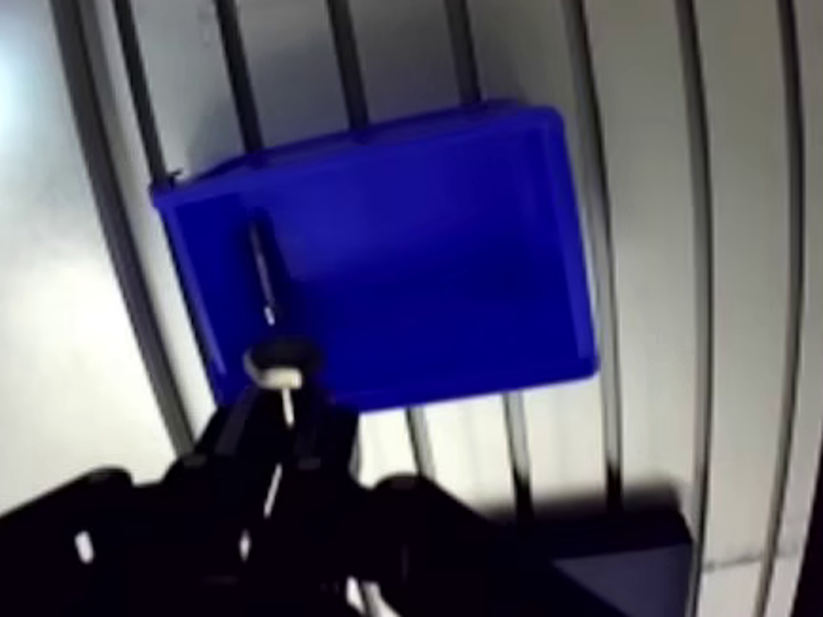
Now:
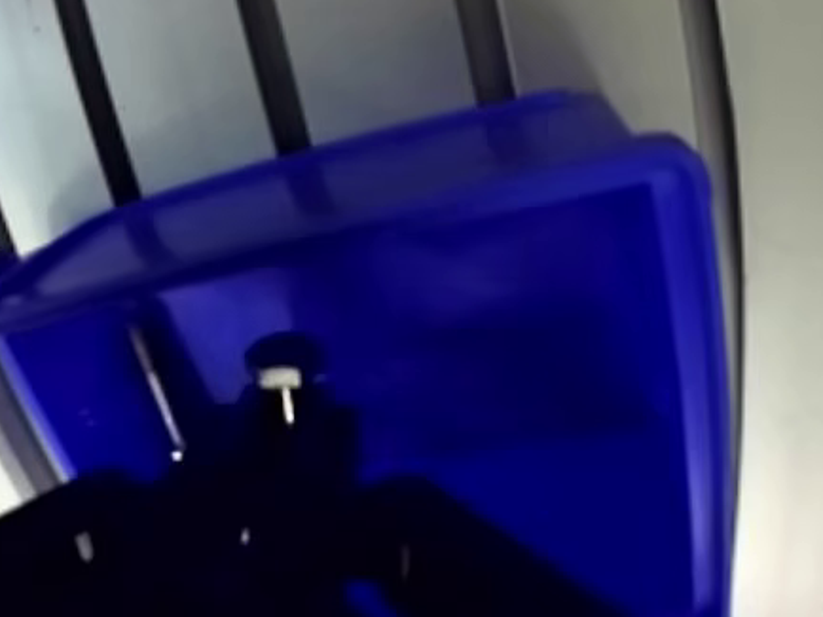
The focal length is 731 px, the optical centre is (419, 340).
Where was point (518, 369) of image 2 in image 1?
[479, 251]
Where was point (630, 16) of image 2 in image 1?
[542, 56]
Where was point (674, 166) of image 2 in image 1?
[547, 112]
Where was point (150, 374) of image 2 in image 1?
[258, 255]
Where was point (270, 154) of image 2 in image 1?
[346, 124]
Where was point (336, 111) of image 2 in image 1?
[385, 100]
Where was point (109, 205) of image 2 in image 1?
[241, 150]
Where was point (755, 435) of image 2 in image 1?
[624, 300]
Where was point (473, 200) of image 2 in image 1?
[468, 124]
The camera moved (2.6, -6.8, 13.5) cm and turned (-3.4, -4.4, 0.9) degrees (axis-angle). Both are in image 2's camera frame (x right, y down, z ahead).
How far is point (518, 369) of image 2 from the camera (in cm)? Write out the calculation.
Match in image 1: (479, 251)
Lens distortion: small
With the camera's turn undone = (479, 251) rotated by (3.4, 4.4, -0.9) degrees = (535, 204)
Parallax in y = 204 − 369 = -165 px
Pixels from centre = 204 − 340 = -136 px
Depth = (focal length × move down − pixels from centre × move ahead) ÷ parallax = (731 × (-6.8) − (-136) × 13.5) ÷ (-165) = (-4970.8 − (-1836)) ÷ (-165) = -3134.8 ÷ (-165) = 19.0 cm
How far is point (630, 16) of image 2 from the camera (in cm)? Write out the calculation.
Match in image 1: (542, 56)
Lens distortion: too large to triangulate
Depth ≈ 14.5 cm
